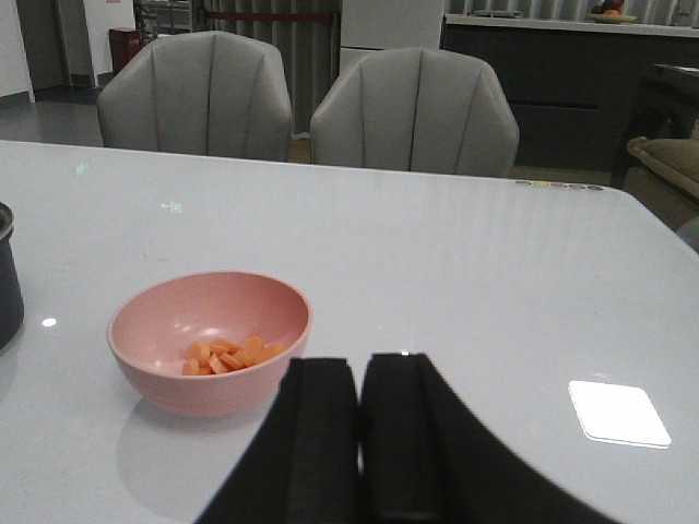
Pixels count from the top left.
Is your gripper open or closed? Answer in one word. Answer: Closed
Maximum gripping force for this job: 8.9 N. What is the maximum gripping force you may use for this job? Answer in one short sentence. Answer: The maximum gripping force is 8.9 N.
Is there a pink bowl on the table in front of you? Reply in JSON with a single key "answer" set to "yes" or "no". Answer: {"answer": "yes"}
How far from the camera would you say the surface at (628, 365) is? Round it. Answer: 44 cm
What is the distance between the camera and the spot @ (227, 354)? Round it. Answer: 40 cm
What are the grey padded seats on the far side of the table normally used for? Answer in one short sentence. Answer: They are normally used for sitting on.
